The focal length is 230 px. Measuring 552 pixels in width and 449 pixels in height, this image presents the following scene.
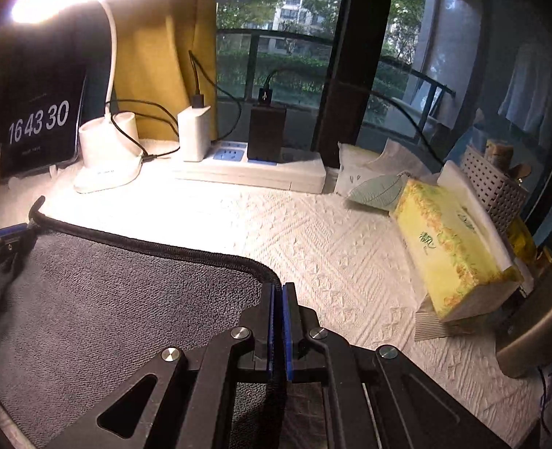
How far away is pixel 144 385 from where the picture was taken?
0.162 feet

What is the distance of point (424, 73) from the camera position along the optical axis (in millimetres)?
1640

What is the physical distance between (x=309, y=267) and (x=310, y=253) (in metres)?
0.02

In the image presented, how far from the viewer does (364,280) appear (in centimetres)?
17.9

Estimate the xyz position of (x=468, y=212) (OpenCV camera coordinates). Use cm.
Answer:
(15.8, -1.1, 13.4)

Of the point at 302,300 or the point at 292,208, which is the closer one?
the point at 302,300

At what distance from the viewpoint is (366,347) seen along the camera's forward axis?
132 mm

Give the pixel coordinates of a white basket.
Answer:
(495, 184)

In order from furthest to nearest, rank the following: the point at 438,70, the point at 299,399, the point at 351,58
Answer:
the point at 438,70 → the point at 351,58 → the point at 299,399

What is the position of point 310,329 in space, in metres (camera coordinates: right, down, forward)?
(0.014, 0.042, 0.083)

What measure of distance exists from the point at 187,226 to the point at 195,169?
0.279 feet

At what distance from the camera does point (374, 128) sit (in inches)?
80.83

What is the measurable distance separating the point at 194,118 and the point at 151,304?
0.611ft

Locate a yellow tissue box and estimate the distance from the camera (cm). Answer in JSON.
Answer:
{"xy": [451, 243], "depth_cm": 12.1}

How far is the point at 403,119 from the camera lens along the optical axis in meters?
1.90

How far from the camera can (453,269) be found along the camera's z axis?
11.5 cm

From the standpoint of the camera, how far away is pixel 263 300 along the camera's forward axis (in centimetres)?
10.4

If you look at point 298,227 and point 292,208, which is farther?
point 292,208

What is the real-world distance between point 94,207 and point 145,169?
9.1cm

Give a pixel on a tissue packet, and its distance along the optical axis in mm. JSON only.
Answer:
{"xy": [364, 170], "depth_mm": 254}
